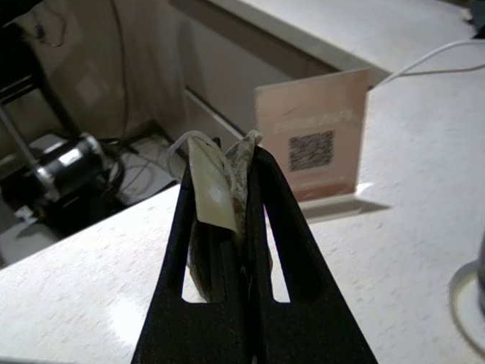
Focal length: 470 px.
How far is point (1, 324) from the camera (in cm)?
45.1
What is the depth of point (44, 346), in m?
0.427
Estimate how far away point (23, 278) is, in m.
0.491
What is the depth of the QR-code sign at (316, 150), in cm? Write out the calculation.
Real size ~ 4.3 cm
Edges: (289, 155), (333, 147)
Apparent size = sqrt((333 - 289)**2 + (155 - 147)**2) = 45 px
Depth = focal length * real size / apparent size = 470 * 4.3 / 45 = 44.9 cm
